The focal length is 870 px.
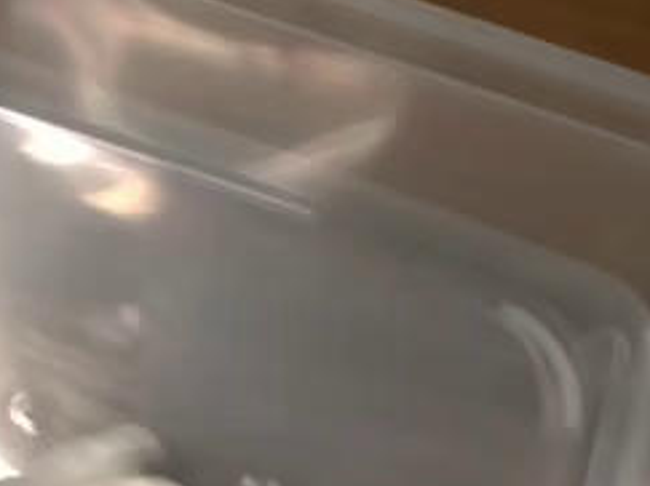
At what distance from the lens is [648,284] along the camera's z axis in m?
0.237

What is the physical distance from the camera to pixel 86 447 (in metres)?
0.241

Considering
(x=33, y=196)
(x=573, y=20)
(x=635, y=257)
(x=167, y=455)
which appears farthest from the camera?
(x=573, y=20)

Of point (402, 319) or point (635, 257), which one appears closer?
point (635, 257)

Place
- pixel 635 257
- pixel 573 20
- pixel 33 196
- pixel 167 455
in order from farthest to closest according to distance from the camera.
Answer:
pixel 573 20, pixel 33 196, pixel 167 455, pixel 635 257

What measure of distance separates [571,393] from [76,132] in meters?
0.173

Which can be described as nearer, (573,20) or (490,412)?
(490,412)

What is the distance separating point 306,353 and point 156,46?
99 mm

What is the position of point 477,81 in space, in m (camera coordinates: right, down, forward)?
(0.031, -0.033, 0.178)

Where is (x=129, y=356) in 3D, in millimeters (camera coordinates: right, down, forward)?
(-58, 34, 256)

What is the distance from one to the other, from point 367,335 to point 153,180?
0.273 ft

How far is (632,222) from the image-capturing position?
0.677 ft

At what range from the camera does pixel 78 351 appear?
0.256 meters

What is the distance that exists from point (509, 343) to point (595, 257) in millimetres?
40

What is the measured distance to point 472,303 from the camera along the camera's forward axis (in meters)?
0.261

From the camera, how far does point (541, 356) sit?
0.841 ft

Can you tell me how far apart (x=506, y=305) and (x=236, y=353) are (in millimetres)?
82

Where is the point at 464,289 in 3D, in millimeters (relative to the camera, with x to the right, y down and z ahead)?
(42, 14, 262)

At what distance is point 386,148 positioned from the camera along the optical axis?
0.719 ft

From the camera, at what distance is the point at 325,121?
8.65 inches

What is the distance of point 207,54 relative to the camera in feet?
0.686

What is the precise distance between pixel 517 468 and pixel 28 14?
18.1 centimetres
